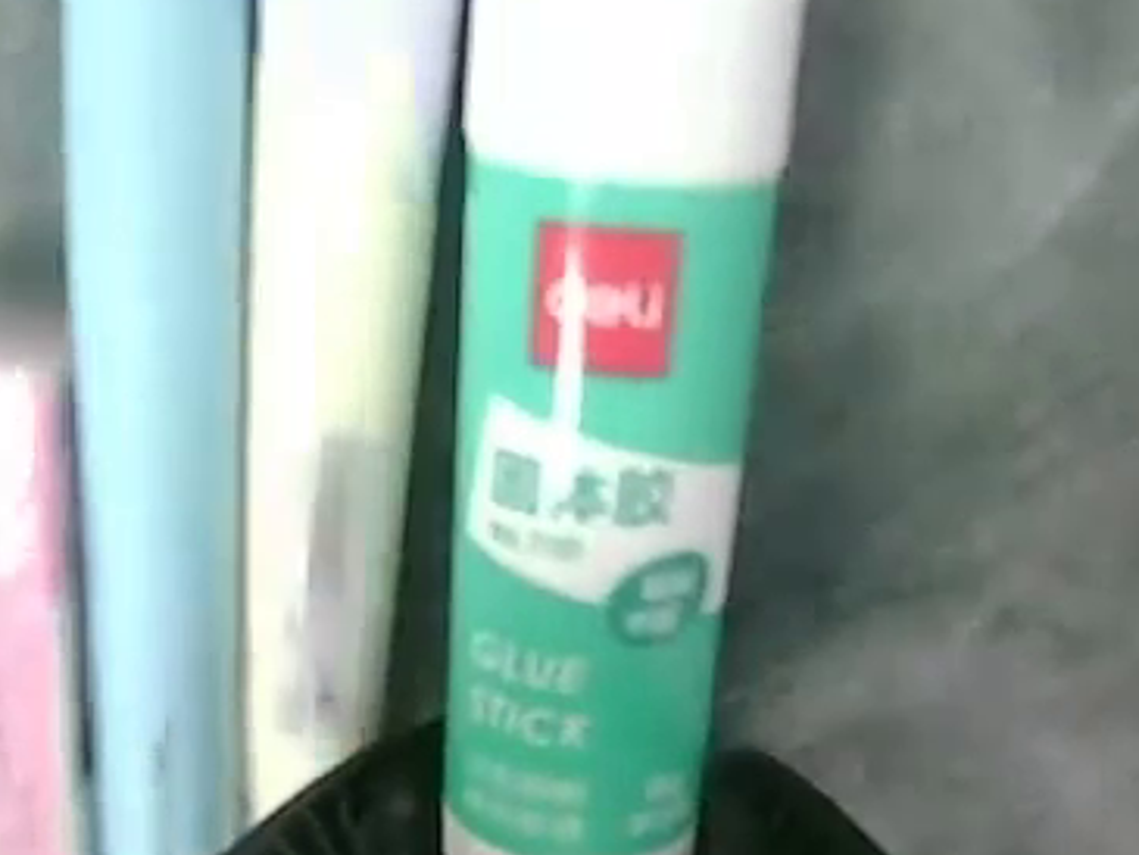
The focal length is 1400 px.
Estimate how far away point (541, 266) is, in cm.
8.5
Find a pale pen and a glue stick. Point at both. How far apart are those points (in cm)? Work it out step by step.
Pale pen: pixel (341, 363), depth ≈ 10.0 cm
Glue stick: pixel (597, 429), depth ≈ 8.8 cm
Gap in the image plane ≈ 1.9 cm
Depth gap = 10.0 - 8.8 = 1.2 cm
Straight-line distance = √(gap in the image plane² + depth gap²) = √(1.9² + 1.2²) = 2.2 cm
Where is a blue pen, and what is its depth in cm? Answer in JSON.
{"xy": [154, 276], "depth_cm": 9.9}
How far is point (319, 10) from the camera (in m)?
0.091
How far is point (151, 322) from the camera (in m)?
0.100
